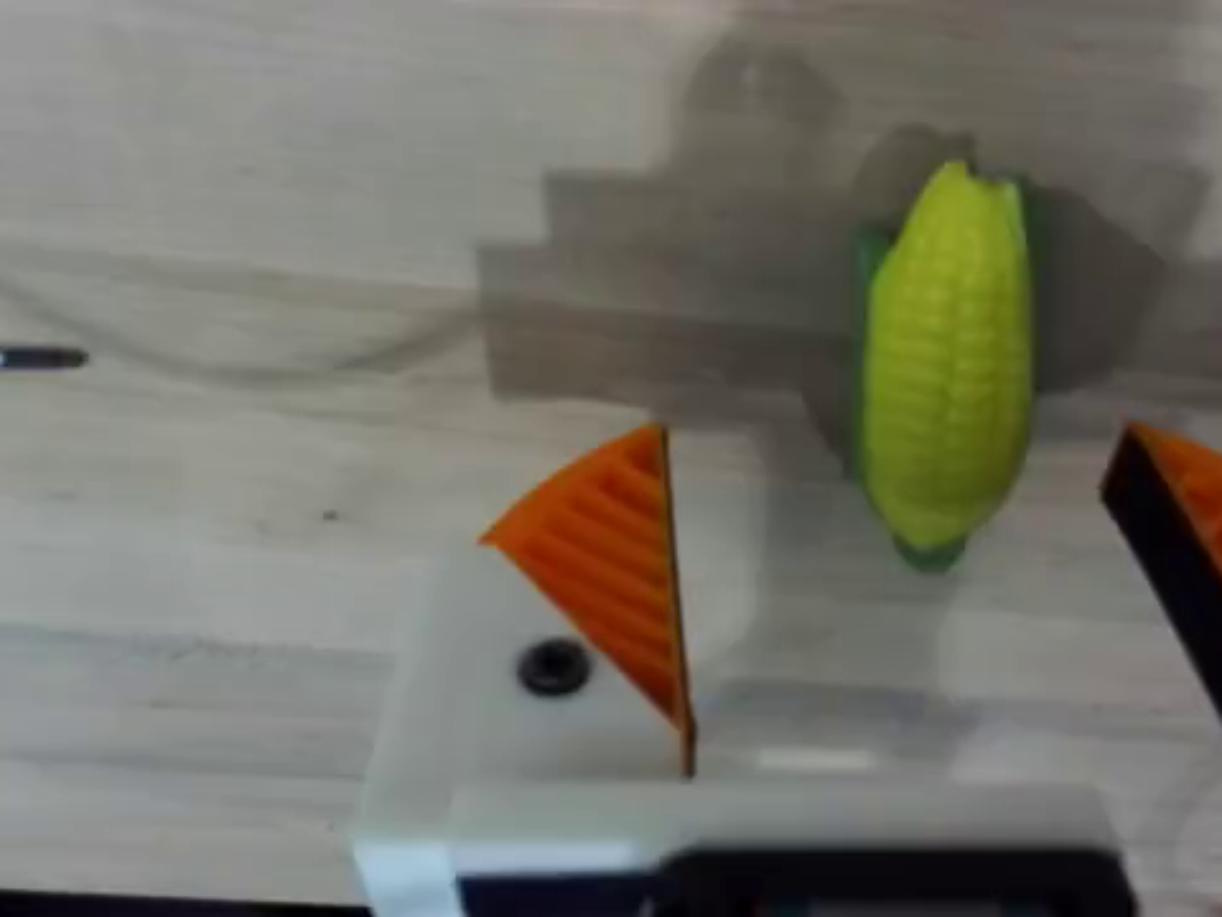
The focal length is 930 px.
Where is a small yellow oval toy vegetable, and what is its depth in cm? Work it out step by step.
Position in the image: (943, 419)
Edges: (861, 364), (1028, 368)
Size in pixels = √((1028 - 861)² + (368 - 364)²) = 167 px
Real size ≈ 3.0 cm
Distance from the camera = focal length × real size / size in pixels = 930 × 3.0 / 167 = 16.7 cm
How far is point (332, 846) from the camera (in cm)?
33.2
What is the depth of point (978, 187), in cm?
15.6
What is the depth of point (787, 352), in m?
0.202
